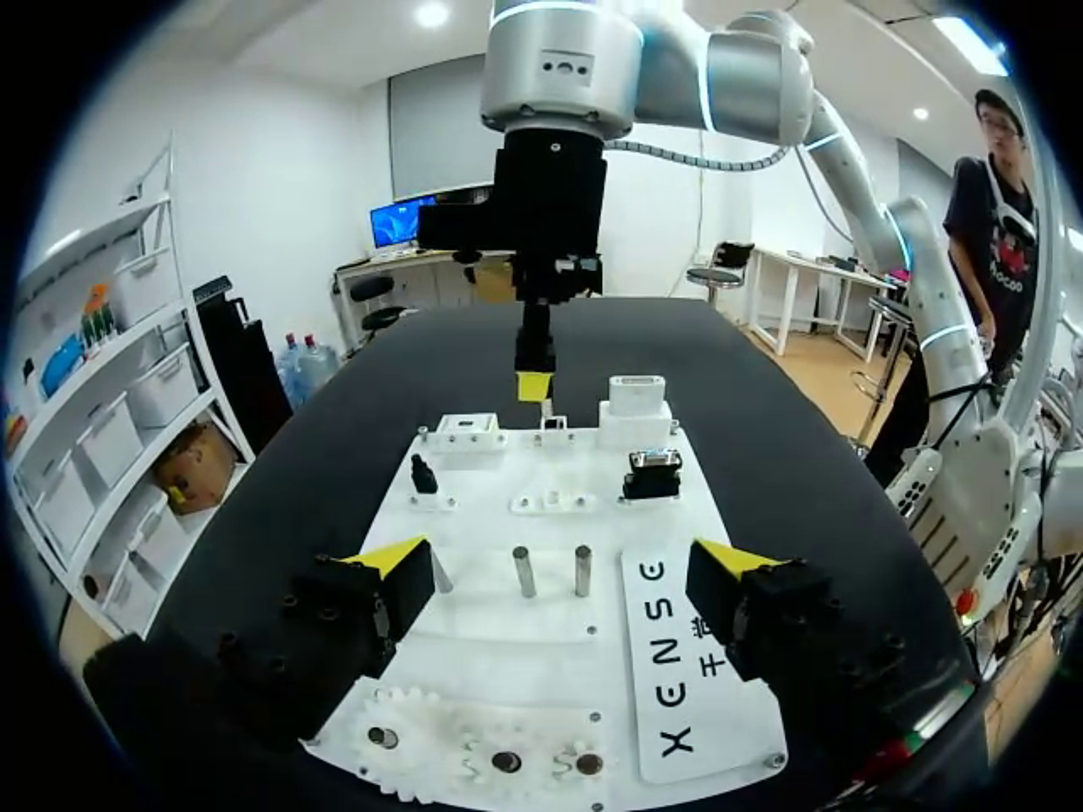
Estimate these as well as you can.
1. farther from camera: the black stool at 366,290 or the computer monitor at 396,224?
the computer monitor
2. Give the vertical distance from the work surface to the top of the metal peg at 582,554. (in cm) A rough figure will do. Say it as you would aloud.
five centimetres
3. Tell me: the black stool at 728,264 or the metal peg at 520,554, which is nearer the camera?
the metal peg
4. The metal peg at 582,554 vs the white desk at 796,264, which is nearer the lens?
the metal peg
